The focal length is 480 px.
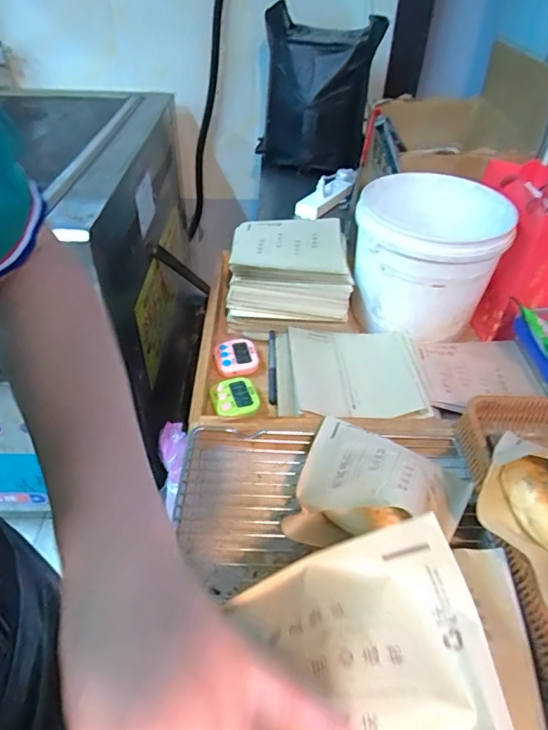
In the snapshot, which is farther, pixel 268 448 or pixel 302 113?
pixel 302 113

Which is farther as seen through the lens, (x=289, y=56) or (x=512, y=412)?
(x=289, y=56)

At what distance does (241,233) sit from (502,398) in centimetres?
51.3

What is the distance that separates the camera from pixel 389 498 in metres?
0.390

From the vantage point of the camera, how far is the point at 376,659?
0.245 meters

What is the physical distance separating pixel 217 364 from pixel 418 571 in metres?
0.447

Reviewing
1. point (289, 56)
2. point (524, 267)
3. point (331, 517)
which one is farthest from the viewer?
point (289, 56)

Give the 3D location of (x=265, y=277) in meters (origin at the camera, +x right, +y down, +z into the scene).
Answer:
(-0.012, -0.126, 0.685)

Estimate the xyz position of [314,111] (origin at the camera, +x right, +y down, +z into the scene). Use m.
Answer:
(0.097, -0.611, 1.145)

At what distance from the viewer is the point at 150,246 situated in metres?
1.151

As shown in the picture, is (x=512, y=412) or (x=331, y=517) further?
(x=512, y=412)

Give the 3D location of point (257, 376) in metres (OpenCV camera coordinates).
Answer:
(-0.024, 0.016, 0.667)

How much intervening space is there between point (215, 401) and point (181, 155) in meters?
1.272

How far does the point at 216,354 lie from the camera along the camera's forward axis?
0.685 m

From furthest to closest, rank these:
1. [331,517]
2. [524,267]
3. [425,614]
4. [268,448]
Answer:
[524,267] → [268,448] → [331,517] → [425,614]

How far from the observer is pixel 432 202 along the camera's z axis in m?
0.766

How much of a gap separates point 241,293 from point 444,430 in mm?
332

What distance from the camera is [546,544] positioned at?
392mm

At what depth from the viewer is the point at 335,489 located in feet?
1.369

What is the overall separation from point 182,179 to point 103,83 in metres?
0.373

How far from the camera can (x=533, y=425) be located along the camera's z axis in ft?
1.796

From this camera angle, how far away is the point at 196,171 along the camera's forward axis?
165.1 centimetres

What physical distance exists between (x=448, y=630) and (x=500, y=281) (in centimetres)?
57.0
